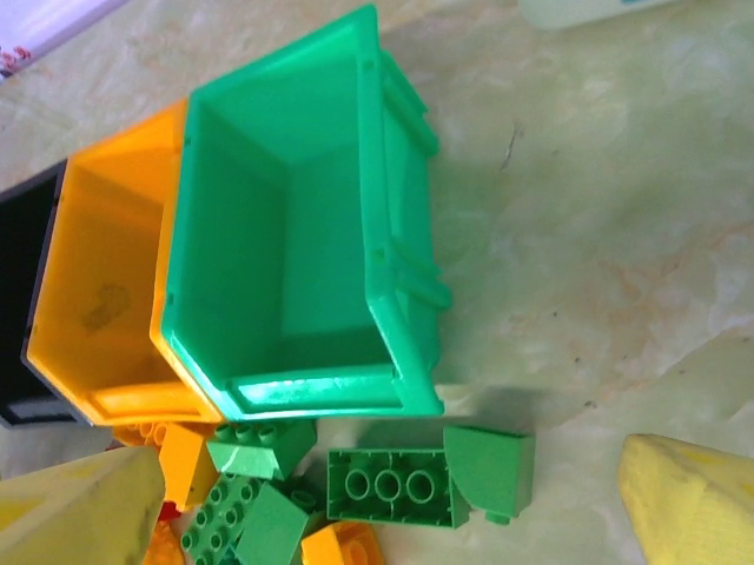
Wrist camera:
the green brick at 265,450 grip opening: 27 millimeters.
the green brick at 265,450 z-depth: 226 millimeters.
the green brick at 265,450 estimated length: 54 millimeters.
